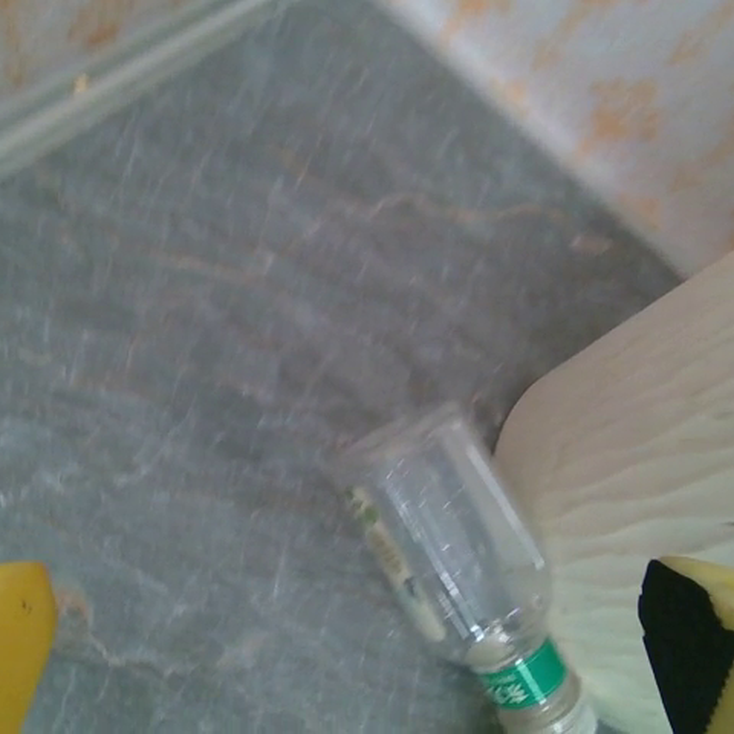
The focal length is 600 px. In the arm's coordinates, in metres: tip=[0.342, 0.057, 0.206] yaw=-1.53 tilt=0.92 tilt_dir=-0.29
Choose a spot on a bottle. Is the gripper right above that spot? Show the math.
Bottle: at (456, 549)
Where the gripper would land: (176, 612)
Offset right in the picture ≈ 0.107 m
Offset up in the picture ≈ 0.024 m
Picture right, in the arm's axes = (cos(yaw), sin(yaw)) = (cos(-1.53), sin(-1.53)) = (0.041, -0.999)
Picture up, in the arm's axes = (-sin(yaw), cos(yaw)) = (0.999, 0.041)
Move = offset right × picture right + offset up × picture up = 0.107 × (0.041, -0.999) + 0.024 × (0.999, 0.041) = (0.028, -0.106) m
Target = tip + move = (0.342, 0.057) + (0.028, -0.106) = (0.370, -0.049) m
Length of the move = √(0.028² + (-0.106)²) = 0.110 m
Lined up (within 0.02 m)? 0.110 ≥ 0.02, so no
